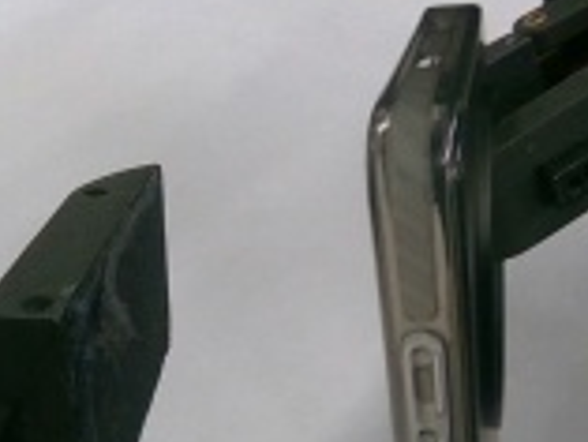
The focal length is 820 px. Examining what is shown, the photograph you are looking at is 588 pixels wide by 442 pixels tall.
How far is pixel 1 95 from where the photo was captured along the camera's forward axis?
1.021 ft

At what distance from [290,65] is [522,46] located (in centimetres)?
20.4

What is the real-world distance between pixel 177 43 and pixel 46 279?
0.29 metres

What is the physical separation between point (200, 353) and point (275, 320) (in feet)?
0.10

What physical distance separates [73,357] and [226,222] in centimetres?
23.3

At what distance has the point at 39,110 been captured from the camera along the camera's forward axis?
0.31 meters

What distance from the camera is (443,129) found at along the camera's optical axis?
96 millimetres

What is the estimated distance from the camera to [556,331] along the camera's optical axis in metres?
0.32

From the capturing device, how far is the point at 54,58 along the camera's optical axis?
1.082 feet

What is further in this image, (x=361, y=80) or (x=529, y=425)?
(x=361, y=80)

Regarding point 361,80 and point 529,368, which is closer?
point 529,368

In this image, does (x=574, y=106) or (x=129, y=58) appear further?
(x=129, y=58)

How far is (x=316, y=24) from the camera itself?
389 millimetres

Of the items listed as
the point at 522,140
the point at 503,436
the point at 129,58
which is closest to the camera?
the point at 522,140

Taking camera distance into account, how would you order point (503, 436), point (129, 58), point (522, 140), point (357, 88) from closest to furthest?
point (522, 140) → point (503, 436) → point (129, 58) → point (357, 88)

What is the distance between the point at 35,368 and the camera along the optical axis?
74 millimetres

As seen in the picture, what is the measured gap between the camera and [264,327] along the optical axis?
0.935 ft

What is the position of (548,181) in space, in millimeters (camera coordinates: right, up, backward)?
(46, 7, -145)

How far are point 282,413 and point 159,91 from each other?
144 millimetres

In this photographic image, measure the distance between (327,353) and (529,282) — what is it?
0.10 meters

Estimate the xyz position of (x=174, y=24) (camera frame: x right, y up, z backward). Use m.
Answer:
(-0.053, 0.087, -0.361)

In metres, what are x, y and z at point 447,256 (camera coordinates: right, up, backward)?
(0.019, -0.004, -0.098)

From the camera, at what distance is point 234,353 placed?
0.906 feet
